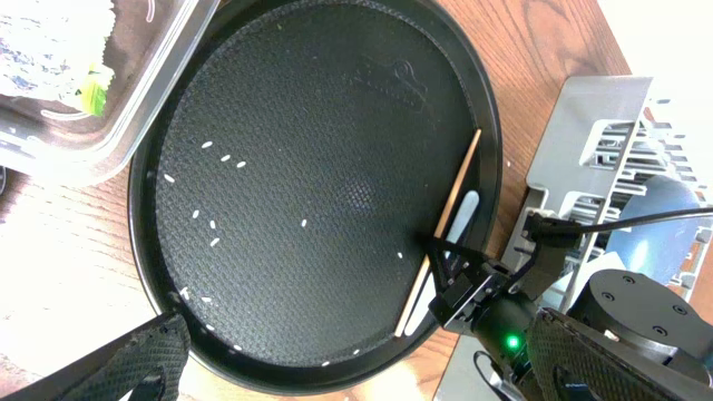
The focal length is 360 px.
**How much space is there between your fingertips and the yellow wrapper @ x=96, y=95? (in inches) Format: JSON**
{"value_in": 7.2}

